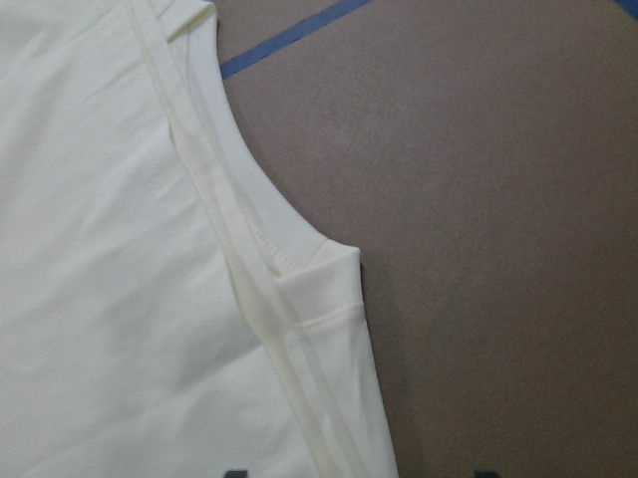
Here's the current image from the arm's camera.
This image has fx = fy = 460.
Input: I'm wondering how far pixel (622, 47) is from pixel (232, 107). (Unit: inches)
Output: Best guess: 7.1 inches.
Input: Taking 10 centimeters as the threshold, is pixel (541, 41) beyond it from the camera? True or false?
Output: true
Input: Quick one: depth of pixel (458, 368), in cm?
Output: Depth: 16.7 centimeters.
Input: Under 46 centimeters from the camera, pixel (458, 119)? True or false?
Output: true
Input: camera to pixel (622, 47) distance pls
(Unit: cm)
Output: The camera is 20.3 centimeters from pixel (622, 47).
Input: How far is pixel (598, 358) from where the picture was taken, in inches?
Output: 6.3 inches.
